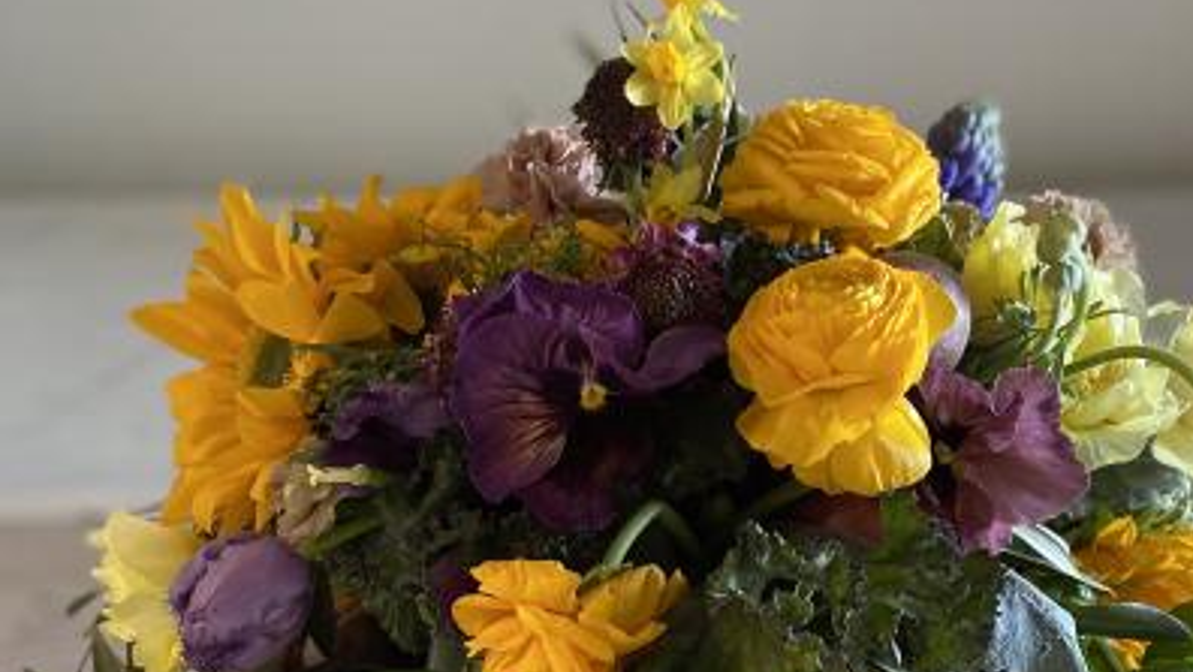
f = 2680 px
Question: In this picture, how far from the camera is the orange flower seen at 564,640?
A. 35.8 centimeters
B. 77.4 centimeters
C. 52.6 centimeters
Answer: B

